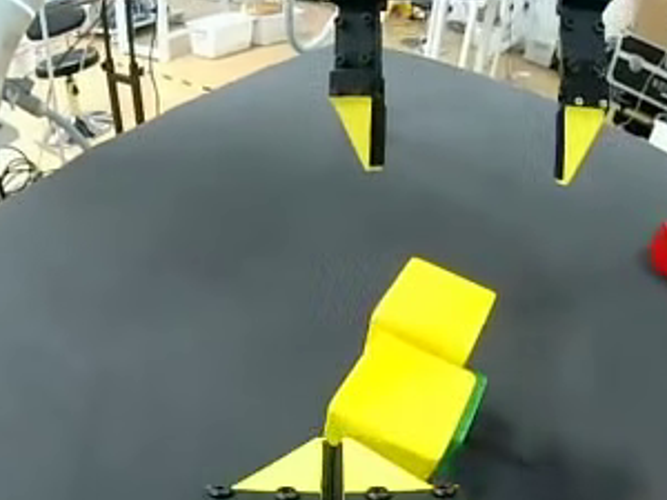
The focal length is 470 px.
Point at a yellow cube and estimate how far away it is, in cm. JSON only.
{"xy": [432, 310], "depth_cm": 13.8}
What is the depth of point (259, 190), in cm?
33.0
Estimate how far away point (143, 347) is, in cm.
22.1
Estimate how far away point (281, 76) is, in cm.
50.4
